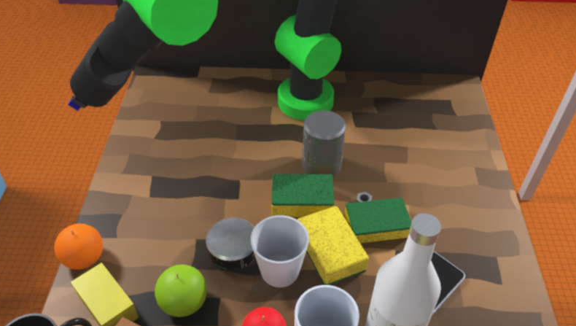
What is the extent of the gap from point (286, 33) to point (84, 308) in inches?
23.47

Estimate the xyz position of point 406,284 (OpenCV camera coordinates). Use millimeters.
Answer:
(134, 136, 623)

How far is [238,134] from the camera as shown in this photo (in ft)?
3.63

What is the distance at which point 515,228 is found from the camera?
950 mm

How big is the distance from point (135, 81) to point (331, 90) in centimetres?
43.5

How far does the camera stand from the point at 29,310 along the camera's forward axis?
5.792ft

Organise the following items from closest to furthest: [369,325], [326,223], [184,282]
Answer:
[369,325] < [184,282] < [326,223]

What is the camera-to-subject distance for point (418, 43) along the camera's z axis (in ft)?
3.90

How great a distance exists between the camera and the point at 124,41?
709 mm

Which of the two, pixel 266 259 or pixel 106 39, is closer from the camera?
pixel 106 39

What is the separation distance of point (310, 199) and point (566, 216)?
1.49m

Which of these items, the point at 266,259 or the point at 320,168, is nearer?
the point at 266,259

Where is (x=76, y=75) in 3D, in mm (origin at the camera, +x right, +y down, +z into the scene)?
(-283, -117, 738)

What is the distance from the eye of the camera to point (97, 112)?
7.941ft

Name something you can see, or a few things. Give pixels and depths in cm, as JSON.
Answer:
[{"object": "bottle", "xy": [407, 286], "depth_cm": 62.4}, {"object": "sponge", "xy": [378, 219], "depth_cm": 92.3}, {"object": "block", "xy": [103, 298], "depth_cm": 80.6}]

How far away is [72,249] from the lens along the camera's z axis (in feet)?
2.77

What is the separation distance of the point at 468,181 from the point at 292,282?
15.52 inches

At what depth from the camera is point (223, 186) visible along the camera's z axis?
1.01 meters
